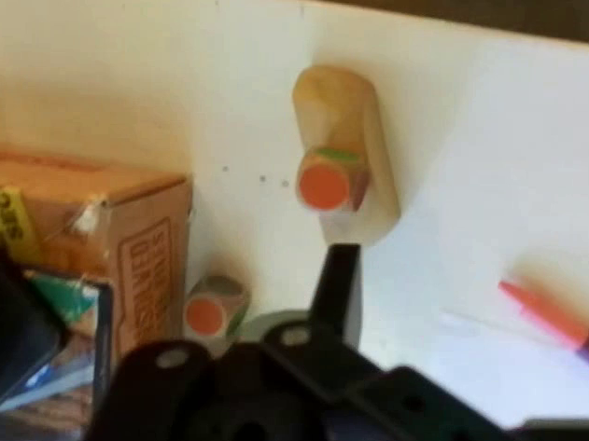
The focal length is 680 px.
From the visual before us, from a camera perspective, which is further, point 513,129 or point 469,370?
point 469,370

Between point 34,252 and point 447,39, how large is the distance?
0.161m

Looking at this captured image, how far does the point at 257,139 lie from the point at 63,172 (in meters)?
0.070

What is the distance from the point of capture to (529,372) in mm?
261

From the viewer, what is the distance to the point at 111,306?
0.250m

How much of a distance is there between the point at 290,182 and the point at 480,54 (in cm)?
8.9

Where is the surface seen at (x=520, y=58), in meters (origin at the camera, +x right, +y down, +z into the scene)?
(0.079, -0.057, 0.229)

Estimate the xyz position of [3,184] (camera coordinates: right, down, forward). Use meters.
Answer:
(-0.098, -0.013, 0.255)

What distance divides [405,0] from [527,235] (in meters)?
1.031

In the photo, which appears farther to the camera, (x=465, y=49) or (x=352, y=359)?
(x=465, y=49)

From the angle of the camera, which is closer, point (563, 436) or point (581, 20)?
point (563, 436)

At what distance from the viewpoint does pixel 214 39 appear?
268 millimetres

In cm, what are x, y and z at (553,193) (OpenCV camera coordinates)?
(9.4, -1.0, 23.8)

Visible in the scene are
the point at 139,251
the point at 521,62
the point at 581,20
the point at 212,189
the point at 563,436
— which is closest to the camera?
the point at 563,436

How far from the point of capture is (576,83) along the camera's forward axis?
224mm

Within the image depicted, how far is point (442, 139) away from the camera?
0.247 metres

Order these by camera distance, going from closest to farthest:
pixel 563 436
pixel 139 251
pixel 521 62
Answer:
pixel 563 436 < pixel 521 62 < pixel 139 251

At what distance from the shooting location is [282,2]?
255 mm

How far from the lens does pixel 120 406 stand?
10.3 centimetres

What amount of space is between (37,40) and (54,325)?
0.393ft

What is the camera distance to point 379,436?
0.088 m

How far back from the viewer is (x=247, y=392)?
0.115 m

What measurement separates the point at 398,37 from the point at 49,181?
133 mm
